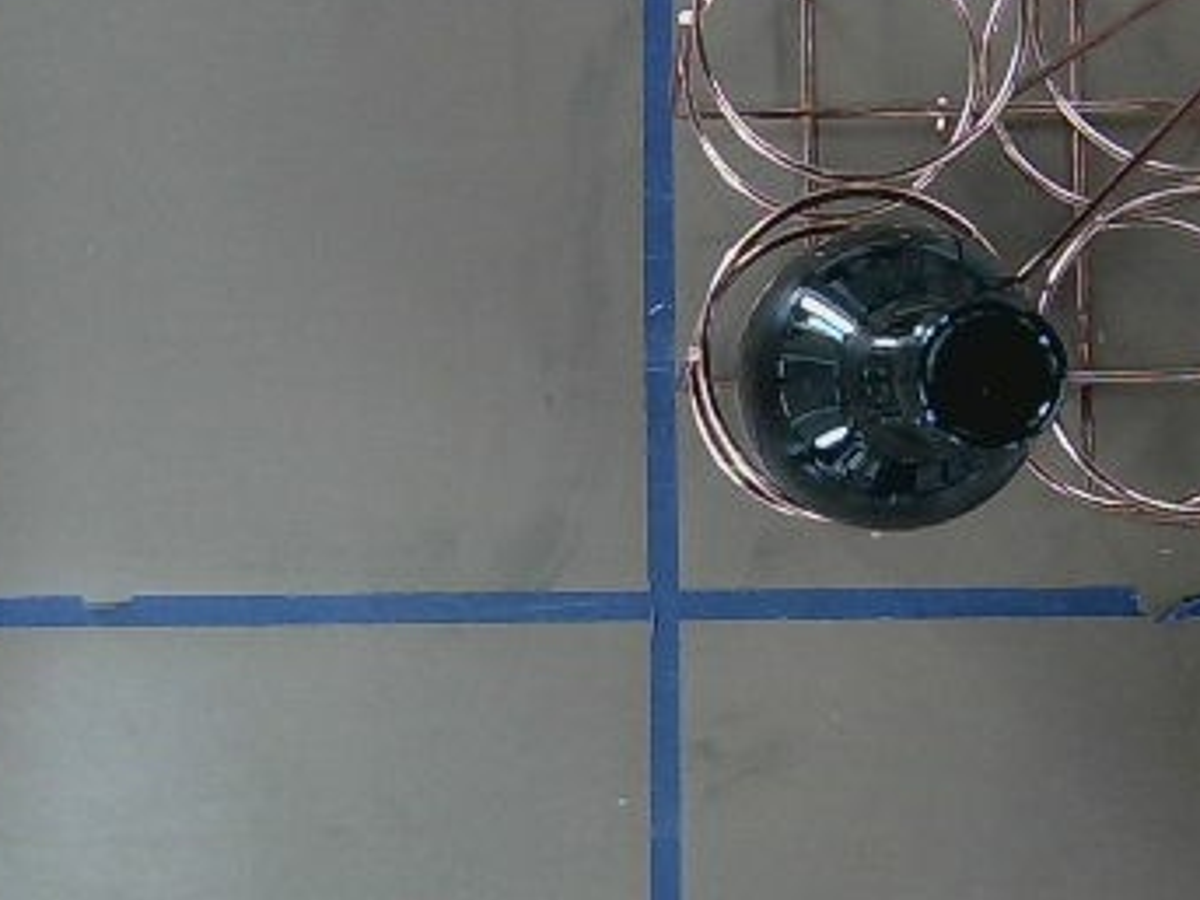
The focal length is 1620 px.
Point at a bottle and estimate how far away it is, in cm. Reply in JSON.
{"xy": [893, 376], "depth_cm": 30.6}
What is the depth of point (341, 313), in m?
0.531
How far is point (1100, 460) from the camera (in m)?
0.526
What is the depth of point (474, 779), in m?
0.528
